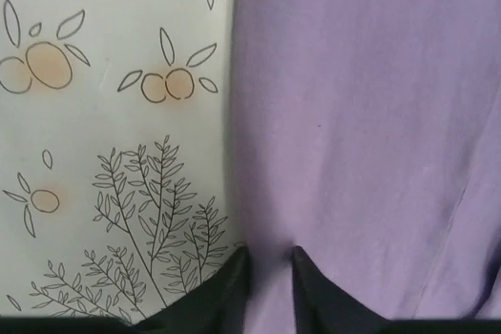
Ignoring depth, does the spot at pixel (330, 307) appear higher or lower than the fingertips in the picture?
lower
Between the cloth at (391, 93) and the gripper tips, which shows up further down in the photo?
the gripper tips
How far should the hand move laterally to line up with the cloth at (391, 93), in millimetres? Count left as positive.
-46
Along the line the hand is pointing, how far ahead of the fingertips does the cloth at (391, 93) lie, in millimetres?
42
